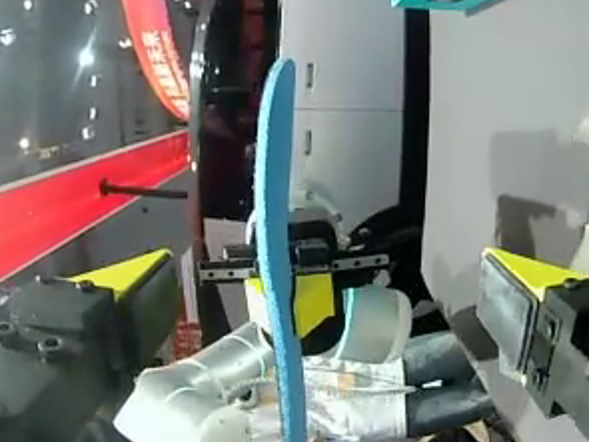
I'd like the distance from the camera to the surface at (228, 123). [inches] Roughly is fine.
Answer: 107in.
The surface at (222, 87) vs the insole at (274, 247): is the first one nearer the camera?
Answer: No.
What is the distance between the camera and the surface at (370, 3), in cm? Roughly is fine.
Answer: 234cm.
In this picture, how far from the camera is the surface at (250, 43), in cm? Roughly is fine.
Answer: 252cm.
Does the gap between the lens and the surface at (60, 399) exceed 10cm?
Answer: No.
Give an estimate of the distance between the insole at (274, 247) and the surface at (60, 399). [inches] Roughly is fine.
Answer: 5in.
